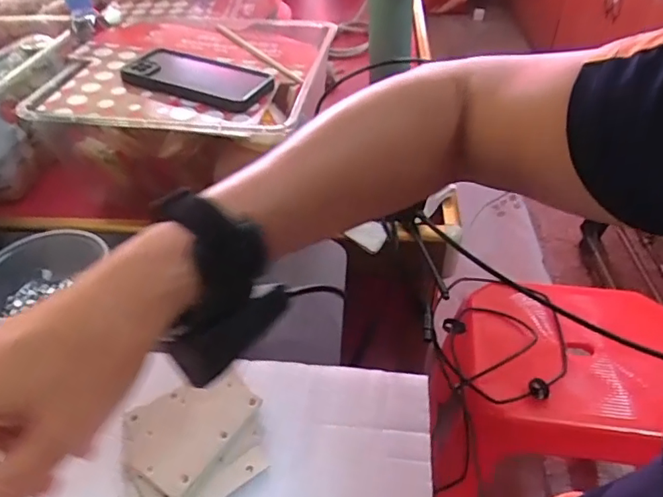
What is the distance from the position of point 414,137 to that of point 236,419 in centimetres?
22.6

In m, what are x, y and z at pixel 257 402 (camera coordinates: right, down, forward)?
(-0.054, 0.111, 0.376)

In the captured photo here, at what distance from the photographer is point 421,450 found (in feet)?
1.189

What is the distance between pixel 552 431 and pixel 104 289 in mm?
639

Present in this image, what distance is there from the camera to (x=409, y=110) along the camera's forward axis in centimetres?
30.8

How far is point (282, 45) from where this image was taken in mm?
707

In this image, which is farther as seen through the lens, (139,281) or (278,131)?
(278,131)

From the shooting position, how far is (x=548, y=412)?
2.262ft

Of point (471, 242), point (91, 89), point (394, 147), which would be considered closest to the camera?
point (394, 147)

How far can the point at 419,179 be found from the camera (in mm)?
327

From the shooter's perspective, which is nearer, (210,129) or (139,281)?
(139,281)

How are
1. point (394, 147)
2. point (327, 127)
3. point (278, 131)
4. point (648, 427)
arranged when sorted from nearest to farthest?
point (327, 127) < point (394, 147) < point (278, 131) < point (648, 427)

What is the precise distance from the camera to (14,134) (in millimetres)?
657

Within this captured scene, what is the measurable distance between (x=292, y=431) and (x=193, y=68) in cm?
44.5

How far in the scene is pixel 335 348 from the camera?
46.3cm

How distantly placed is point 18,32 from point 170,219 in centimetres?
87.3

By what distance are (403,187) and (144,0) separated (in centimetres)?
77.9

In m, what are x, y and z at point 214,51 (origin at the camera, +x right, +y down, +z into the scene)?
(-0.156, -0.264, 0.699)

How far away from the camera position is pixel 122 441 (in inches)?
14.39

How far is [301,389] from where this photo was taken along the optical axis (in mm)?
392

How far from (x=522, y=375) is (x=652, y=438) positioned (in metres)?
0.169

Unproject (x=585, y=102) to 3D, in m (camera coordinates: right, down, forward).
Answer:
(0.126, -0.073, 0.260)

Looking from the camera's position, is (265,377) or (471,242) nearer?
(265,377)
